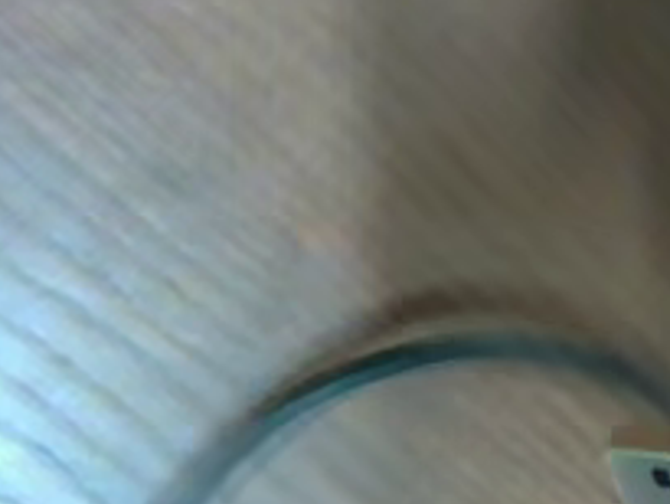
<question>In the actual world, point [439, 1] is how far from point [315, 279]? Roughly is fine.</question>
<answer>50 mm.</answer>
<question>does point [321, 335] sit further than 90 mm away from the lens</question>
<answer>Yes.</answer>
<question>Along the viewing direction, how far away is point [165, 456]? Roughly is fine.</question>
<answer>184 mm.</answer>
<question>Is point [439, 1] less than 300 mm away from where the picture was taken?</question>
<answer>Yes.</answer>
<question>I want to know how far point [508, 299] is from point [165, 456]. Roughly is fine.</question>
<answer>63 mm.</answer>
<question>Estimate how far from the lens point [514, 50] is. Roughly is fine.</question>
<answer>182 mm.</answer>
